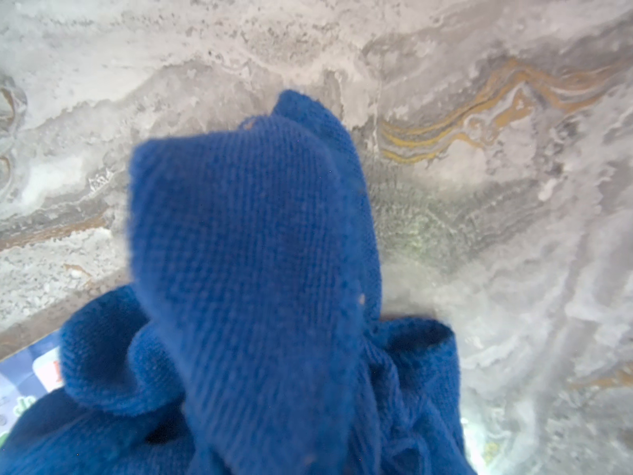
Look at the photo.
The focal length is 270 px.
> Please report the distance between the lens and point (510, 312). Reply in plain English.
By my estimate, point (510, 312) is 4.1 inches from the camera.
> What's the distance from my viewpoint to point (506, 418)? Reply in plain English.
Point (506, 418) lies at roughly 4.1 inches from the camera.
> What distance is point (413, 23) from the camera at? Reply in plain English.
From the lens, point (413, 23) is about 3.9 inches away.
